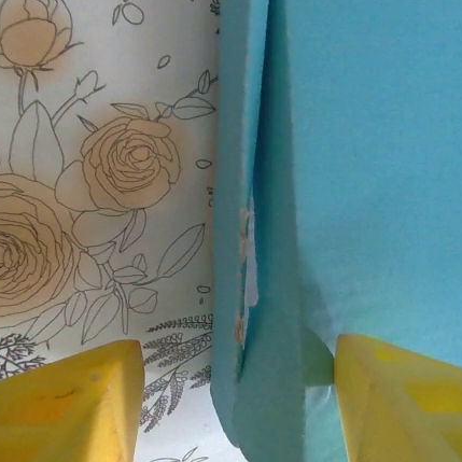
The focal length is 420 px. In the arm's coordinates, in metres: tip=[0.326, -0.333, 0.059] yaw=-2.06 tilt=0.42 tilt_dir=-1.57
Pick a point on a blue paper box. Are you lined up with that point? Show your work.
Blue paper box: at (395, 102)
Spot straight below the gripper: (188, 284)
Gap right in the image ≈ 0.067 m
Gap up in the image ≈ 0.054 m
Image right, in the arm's axes = (cos(yaw), sin(yaw)) = (cos(-2.06), sin(-2.06)) = (-0.470, -0.883)
Image up, in the arm's axes = (-sin(yaw), cos(yaw)) = (0.883, -0.470)
Move = gap right × image right + gap up × image up = 0.067 × (-0.470, -0.883) + 0.054 × (0.883, -0.470) = (0.016, -0.085) m
Target = tip + move = (0.326, -0.333) + (0.016, -0.085) = (0.342, -0.418) m
Distance to move = √(0.016² + (-0.085)²) = 0.086 m
Lined up (within 0.02 m)? 0.086 ≥ 0.02, so no
